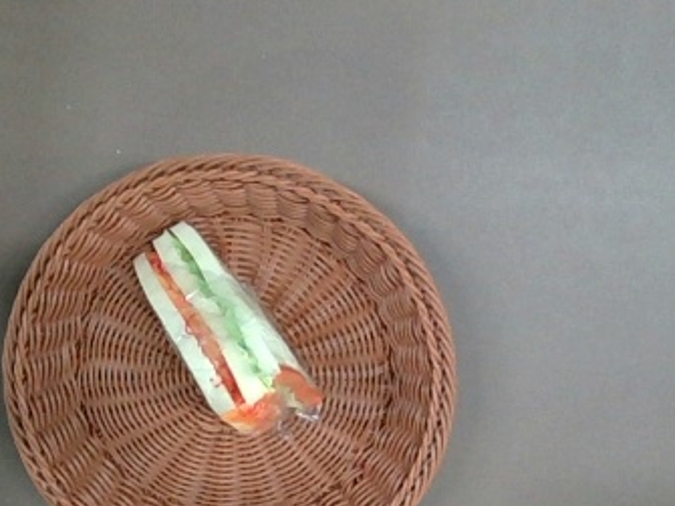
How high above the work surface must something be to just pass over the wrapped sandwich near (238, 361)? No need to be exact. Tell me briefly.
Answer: Its top is 12 centimetres up.
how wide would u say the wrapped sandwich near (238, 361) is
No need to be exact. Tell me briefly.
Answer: 5 centimetres or so.
